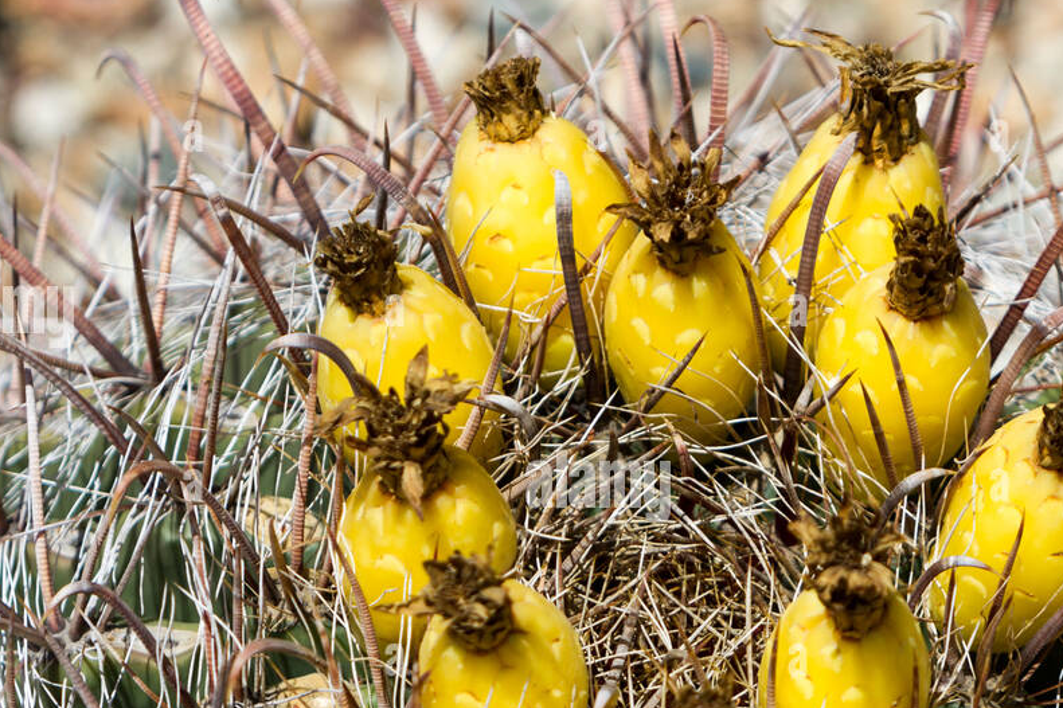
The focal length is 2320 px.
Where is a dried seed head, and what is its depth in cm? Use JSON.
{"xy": [883, 93], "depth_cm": 33.4}
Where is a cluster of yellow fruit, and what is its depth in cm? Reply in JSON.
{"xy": [702, 384], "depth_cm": 33.6}
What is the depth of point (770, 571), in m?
0.338
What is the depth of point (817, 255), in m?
0.346
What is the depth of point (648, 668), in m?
0.336
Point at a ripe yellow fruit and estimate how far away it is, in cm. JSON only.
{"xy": [527, 208], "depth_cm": 34.1}
